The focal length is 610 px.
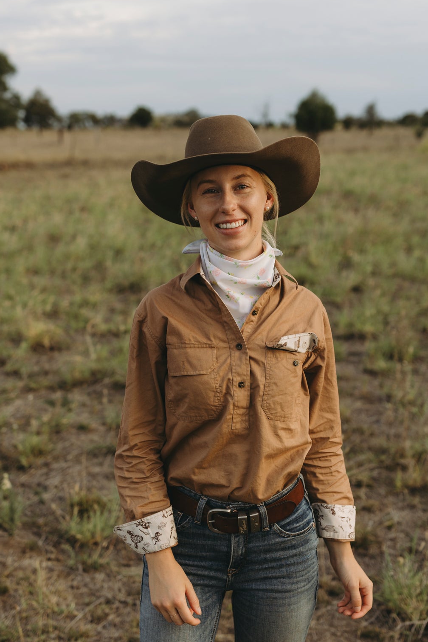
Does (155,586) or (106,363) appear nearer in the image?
(155,586)

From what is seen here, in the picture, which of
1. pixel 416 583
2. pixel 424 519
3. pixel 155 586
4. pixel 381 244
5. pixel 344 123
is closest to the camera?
pixel 155 586

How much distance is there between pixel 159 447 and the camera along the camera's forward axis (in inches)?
63.0

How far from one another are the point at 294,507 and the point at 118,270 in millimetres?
6313

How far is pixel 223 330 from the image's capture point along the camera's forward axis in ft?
5.09

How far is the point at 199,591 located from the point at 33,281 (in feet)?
20.3

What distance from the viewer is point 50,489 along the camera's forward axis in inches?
144

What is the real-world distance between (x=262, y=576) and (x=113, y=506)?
1971 mm

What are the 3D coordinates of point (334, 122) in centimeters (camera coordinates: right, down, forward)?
(667, -1091, 3349)

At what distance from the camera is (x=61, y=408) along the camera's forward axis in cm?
464

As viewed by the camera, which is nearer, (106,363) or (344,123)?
(106,363)

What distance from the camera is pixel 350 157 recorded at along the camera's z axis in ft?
71.4

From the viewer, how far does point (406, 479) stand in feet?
12.1

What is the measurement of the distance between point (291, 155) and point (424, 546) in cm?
235

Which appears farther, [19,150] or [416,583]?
[19,150]

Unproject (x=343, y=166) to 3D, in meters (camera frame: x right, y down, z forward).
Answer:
(3.64, -4.32, 16.99)

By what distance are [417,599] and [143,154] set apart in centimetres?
2755

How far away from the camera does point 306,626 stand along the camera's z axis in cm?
159

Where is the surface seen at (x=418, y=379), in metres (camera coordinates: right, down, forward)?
(1.72, 0.49, 5.04)

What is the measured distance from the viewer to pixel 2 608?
9.05 feet

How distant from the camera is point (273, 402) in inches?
61.7

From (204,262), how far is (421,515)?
97.5 inches

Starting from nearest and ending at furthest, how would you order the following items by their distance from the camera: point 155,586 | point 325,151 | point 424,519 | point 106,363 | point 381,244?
1. point 155,586
2. point 424,519
3. point 106,363
4. point 381,244
5. point 325,151
